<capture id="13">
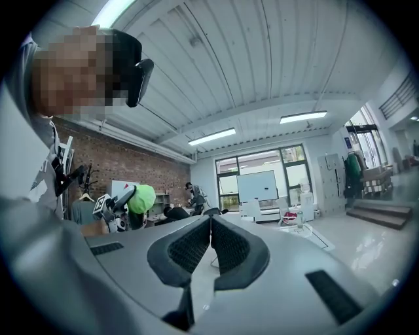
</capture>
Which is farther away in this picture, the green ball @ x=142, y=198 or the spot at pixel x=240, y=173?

spot at pixel x=240, y=173

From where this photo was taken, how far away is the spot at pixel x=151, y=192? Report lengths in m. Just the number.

0.28

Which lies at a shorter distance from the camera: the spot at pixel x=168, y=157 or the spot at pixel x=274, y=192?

spot at pixel x=274, y=192

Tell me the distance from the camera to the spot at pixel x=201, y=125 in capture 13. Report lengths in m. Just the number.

2.02

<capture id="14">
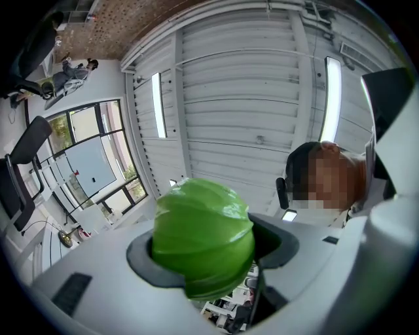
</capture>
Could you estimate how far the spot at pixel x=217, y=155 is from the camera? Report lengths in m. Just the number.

1.80

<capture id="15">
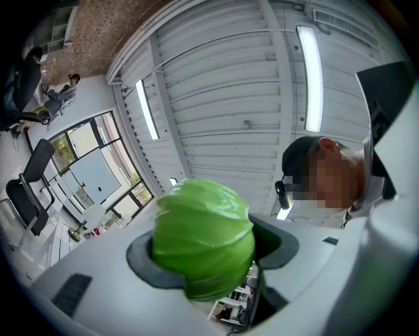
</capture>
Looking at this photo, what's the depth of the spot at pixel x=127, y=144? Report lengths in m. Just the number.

2.49

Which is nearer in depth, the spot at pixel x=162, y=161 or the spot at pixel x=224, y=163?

spot at pixel x=224, y=163

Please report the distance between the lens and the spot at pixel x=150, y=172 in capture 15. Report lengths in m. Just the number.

3.20

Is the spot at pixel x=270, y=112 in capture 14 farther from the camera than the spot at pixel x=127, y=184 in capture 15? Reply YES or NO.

NO.

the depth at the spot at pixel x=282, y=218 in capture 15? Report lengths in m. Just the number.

1.60

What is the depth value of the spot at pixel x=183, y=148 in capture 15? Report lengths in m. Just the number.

2.07

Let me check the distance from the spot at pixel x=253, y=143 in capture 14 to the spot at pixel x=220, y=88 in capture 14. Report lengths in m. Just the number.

0.98

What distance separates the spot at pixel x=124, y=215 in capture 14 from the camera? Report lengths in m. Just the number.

2.49

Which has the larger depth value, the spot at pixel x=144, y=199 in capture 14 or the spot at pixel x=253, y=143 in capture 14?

spot at pixel x=144, y=199 in capture 14

